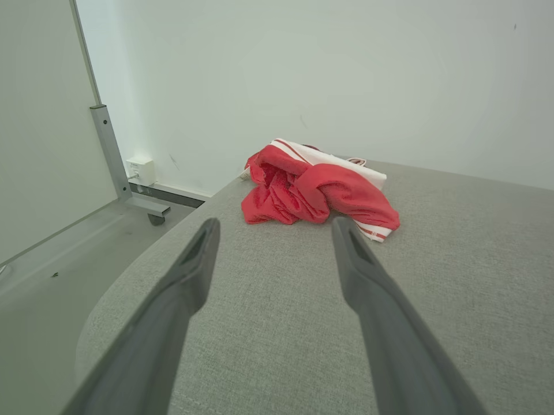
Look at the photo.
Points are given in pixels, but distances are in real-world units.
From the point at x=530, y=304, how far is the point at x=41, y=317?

914 millimetres or so.

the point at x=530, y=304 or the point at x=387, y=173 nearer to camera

Going with the point at x=530, y=304.

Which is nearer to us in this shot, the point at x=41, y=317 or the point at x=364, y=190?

The closer one is the point at x=364, y=190.

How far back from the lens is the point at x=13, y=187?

It's roughly 658 millimetres from the lens.

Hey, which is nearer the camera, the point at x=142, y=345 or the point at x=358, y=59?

It looks like the point at x=142, y=345 is nearer.

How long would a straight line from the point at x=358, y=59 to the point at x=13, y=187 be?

Approximately 879 millimetres.

